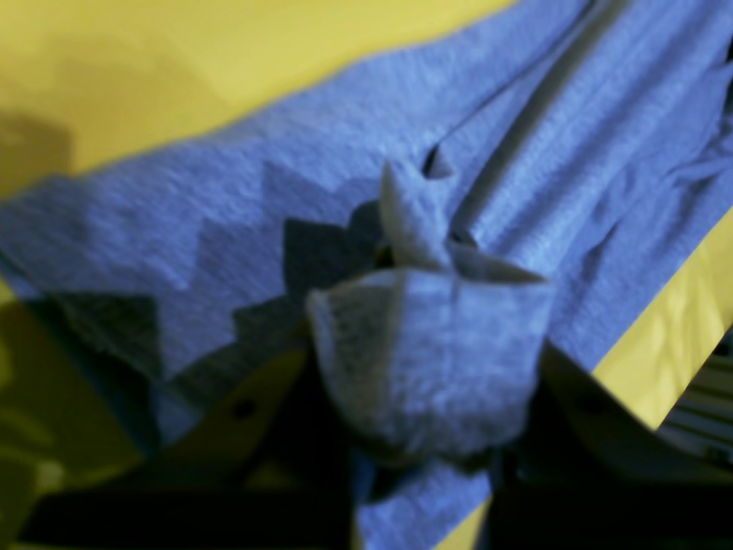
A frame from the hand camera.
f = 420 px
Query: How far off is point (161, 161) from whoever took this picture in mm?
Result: I'd estimate 131 millimetres.
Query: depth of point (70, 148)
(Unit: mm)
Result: Close to 127 millimetres.
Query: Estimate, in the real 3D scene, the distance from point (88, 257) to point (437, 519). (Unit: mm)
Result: I get 156 millimetres.
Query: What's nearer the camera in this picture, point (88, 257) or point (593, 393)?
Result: Going with point (593, 393).
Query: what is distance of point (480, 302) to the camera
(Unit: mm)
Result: Approximately 78 millimetres.
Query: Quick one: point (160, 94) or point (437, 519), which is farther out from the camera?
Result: The more distant is point (437, 519).
